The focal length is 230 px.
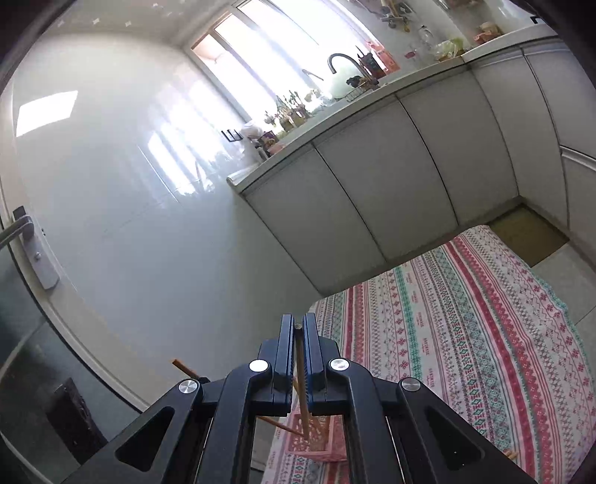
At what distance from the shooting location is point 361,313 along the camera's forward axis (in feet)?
1.832

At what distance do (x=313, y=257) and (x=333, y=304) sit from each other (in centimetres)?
48.6

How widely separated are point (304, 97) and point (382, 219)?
0.978m

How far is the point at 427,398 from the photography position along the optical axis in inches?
2.23

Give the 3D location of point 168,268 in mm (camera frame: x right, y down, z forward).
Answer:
(-364, 19, 565)

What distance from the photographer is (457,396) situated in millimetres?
245

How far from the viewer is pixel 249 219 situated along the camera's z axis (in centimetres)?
98.4

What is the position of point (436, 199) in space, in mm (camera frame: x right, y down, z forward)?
(587, -267, 835)

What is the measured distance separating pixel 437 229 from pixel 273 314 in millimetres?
805

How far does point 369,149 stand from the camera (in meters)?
0.799

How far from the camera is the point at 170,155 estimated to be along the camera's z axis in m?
0.708

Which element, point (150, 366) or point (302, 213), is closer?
point (150, 366)

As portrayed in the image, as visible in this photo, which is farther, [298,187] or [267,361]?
[298,187]

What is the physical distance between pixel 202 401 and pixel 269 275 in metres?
0.886

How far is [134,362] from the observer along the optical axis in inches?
12.97

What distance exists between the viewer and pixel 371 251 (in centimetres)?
103.8

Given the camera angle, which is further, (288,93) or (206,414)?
(288,93)

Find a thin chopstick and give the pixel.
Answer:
[301, 380]
